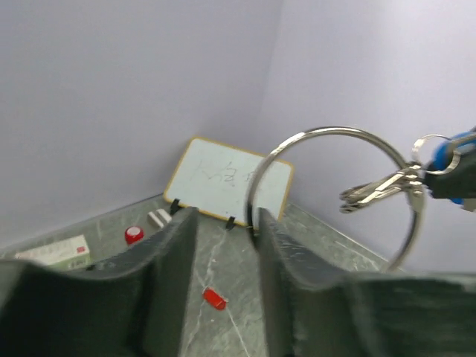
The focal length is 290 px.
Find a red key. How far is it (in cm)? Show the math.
Location: (213, 299)
Edge pixels: (204, 291), (225, 307)
Size in the image = √((225 − 204)² + (307 − 291)²) = 26 px
True size ≈ 5.0 cm
Depth = focal length × true size / size in the image = 290 × 5.0 / 26 = 55.8 cm
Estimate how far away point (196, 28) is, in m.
0.655
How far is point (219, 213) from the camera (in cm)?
72.1
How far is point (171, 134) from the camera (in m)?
0.755
